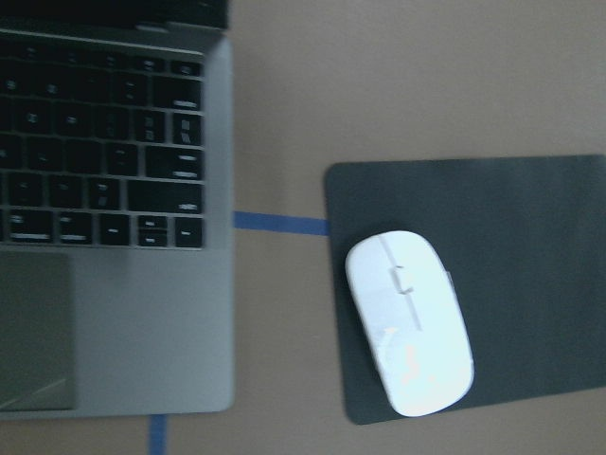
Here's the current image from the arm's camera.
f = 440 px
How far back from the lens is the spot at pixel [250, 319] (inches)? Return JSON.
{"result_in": 10.9}
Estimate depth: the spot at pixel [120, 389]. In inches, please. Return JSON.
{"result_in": 10.2}
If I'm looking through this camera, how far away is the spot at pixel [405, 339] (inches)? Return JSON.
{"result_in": 11.3}
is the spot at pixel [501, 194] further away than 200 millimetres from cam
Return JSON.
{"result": true}
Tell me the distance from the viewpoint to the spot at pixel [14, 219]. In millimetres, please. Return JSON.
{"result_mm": 241}
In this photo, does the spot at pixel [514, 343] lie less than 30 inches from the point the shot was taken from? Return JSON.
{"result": true}
